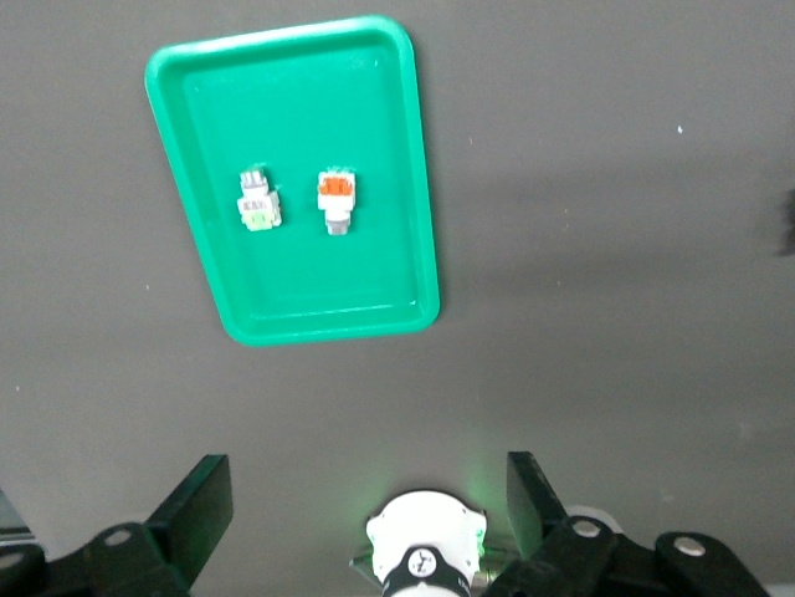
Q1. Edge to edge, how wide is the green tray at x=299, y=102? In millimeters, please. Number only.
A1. 262

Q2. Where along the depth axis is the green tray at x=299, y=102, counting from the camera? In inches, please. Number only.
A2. 19.5

